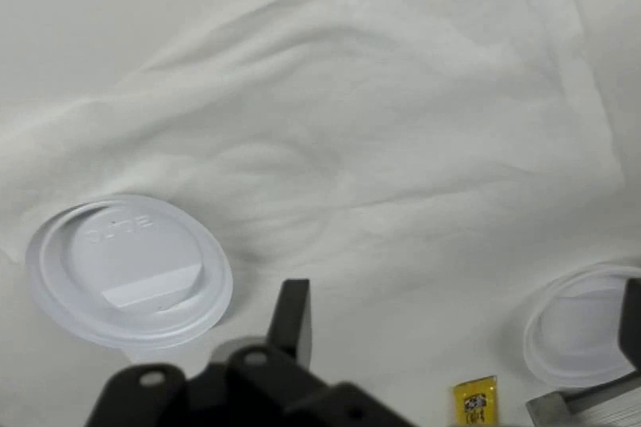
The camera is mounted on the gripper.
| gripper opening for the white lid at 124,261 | 9.9 centimetres |
